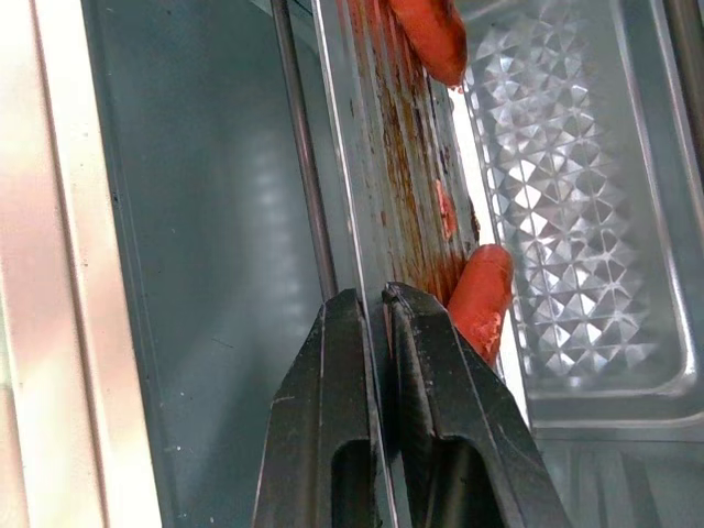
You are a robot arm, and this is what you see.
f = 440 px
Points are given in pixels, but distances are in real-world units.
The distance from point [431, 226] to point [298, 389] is 4 inches.
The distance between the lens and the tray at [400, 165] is 5 inches.
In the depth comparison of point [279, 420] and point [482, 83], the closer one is point [279, 420].
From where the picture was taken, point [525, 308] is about 10 inches away.
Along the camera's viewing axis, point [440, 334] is 3 inches out.
